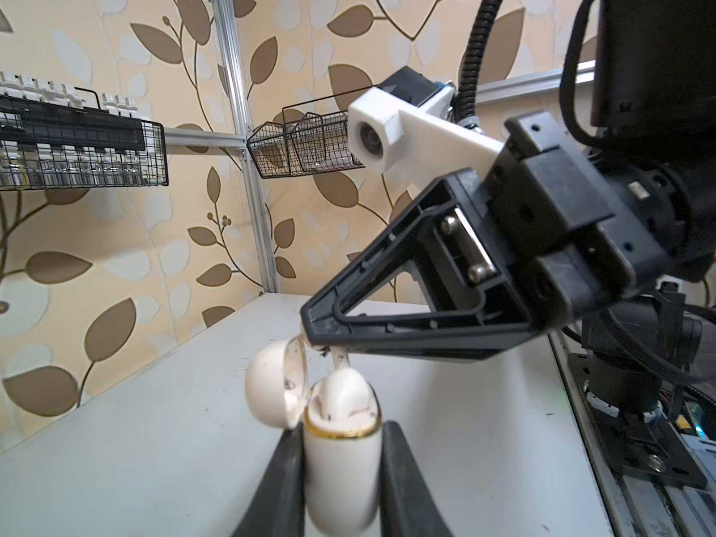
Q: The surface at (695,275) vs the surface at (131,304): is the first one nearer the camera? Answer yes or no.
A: yes
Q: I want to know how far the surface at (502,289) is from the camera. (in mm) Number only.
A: 107
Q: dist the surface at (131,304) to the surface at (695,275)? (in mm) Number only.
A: 747
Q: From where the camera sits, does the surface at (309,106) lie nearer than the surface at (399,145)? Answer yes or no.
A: no
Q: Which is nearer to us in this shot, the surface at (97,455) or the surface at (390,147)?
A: surface at (390,147)
